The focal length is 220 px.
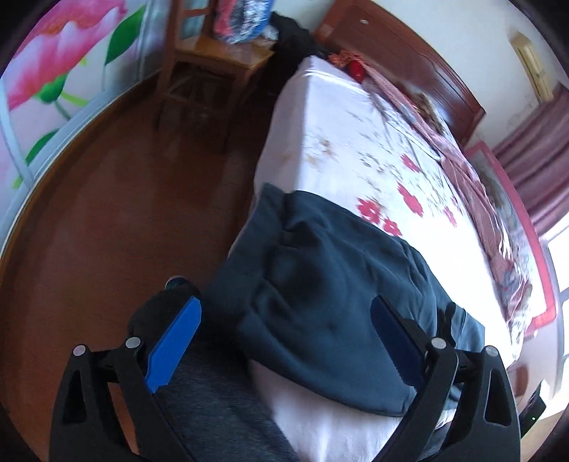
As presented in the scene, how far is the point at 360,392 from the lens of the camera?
0.153 meters

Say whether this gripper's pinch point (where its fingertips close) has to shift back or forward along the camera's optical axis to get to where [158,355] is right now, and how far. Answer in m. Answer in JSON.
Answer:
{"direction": "back", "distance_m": 0.071}

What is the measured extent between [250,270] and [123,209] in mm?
727

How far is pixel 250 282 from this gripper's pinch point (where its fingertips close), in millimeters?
38

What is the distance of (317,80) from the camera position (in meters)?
0.602

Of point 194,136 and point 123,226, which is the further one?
point 194,136

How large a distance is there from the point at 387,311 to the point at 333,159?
33.0 cm

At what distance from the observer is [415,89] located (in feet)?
4.194

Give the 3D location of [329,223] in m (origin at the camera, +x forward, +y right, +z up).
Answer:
(0.234, 0.048, 0.018)

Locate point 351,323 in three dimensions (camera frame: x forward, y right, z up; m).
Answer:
(0.179, 0.059, -0.074)

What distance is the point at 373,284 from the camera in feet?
0.713

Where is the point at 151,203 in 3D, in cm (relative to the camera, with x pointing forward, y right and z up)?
(68.5, -48.4, 13.3)

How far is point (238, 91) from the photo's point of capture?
0.630 metres

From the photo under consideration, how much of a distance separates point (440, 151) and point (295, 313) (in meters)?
1.280

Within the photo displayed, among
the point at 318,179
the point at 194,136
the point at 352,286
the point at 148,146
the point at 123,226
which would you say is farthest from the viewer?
the point at 194,136

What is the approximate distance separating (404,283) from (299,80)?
67.9 centimetres

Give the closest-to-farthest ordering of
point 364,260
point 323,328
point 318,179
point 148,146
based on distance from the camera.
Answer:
point 323,328
point 364,260
point 318,179
point 148,146

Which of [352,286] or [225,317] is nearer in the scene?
[225,317]

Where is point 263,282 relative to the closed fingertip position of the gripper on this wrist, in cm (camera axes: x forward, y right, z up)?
(3.3, -1.6, 0.3)

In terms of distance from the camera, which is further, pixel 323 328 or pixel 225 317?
pixel 323 328

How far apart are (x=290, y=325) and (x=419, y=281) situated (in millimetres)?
214

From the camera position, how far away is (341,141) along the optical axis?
1.368ft

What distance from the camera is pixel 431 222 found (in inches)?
18.61

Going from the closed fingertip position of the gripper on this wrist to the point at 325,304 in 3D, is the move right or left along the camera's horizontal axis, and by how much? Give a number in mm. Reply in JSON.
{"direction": "right", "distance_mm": 34}

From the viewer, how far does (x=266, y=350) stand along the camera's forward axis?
5.45 inches

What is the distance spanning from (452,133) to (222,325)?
2.473m

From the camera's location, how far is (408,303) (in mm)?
230
